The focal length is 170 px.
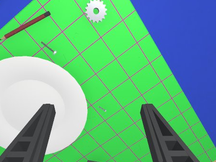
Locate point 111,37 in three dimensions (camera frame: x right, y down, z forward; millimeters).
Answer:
(7, -86, 333)

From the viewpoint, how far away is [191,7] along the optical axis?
1.24 m

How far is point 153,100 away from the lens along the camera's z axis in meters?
0.39

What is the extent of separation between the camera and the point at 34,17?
0.30 metres

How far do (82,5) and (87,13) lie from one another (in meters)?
0.02

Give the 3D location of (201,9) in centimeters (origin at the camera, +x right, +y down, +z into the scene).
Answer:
(66.9, -51.2, 125.0)

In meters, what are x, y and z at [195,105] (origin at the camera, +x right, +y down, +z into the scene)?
(0.781, 0.225, 1.511)

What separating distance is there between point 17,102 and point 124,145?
10.90 inches

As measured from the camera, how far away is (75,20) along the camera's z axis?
1.032 feet

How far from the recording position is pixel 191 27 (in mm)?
1282

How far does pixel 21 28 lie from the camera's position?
299 mm

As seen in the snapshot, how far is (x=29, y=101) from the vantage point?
0.35m

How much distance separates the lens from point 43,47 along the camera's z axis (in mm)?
321

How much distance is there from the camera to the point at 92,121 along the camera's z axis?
0.39 metres

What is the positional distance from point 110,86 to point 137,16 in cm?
14.8
